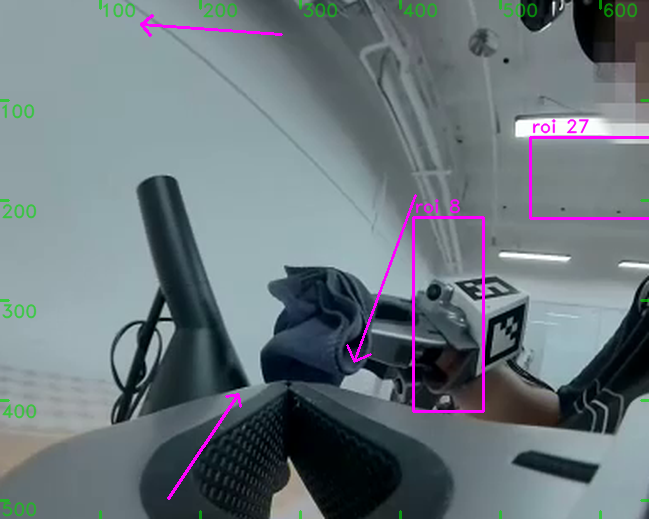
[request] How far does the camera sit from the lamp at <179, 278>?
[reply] 0.21 metres from the camera.
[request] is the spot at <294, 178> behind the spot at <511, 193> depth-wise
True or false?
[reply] False.
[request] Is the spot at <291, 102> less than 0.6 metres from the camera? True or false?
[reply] False.
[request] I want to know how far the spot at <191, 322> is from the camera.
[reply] Close to 0.21 metres.
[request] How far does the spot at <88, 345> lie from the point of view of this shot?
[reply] Roughly 0.63 metres.
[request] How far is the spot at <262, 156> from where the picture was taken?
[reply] Depth: 1.26 metres.
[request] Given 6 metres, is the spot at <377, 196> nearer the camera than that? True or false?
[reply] True.
